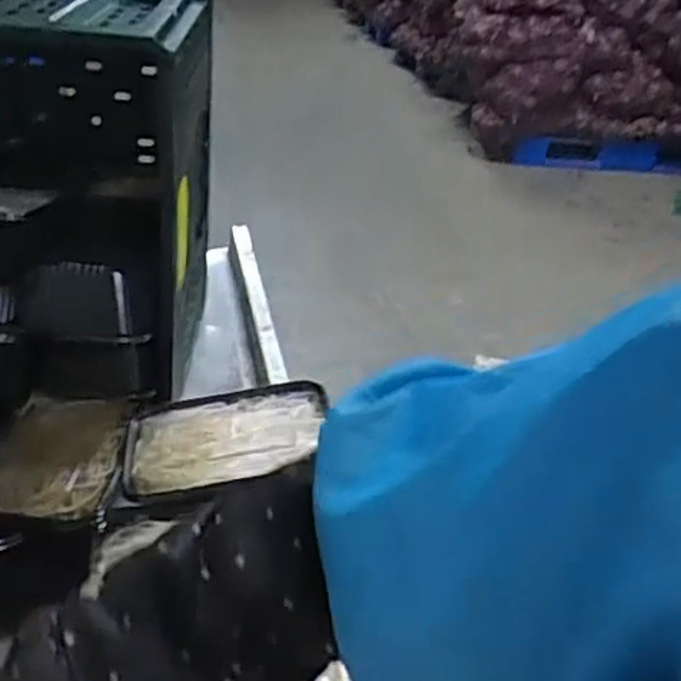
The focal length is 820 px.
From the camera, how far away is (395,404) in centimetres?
38.8

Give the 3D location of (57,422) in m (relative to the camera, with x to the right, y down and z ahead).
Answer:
(-0.268, 0.078, 0.776)

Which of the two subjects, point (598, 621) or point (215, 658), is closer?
point (598, 621)

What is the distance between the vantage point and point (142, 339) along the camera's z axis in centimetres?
76.0

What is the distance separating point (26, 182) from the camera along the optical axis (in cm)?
98.6

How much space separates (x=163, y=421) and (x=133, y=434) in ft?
0.102

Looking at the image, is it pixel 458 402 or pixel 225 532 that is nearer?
pixel 458 402

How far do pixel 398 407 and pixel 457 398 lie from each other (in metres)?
0.032

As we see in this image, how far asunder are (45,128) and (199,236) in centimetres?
25.7

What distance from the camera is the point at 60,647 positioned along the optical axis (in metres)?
0.401

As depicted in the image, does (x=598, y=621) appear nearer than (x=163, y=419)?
Yes

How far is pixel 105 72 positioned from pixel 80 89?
0.042 m

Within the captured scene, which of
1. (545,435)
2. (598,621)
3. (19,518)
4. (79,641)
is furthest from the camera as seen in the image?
(19,518)

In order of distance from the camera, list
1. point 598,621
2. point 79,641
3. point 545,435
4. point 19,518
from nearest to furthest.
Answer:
1. point 598,621
2. point 545,435
3. point 79,641
4. point 19,518

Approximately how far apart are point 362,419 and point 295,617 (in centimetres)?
10.2

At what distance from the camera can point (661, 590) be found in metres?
0.235

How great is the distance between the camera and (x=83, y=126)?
3.413 feet

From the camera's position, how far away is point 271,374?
0.985 meters

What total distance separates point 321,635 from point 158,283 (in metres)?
0.530

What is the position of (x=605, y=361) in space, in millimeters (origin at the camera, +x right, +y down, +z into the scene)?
(86, 7, 272)

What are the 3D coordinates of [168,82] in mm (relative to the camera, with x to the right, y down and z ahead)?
(-208, -312, 982)

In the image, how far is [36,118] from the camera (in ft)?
3.390

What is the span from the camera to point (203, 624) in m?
0.398
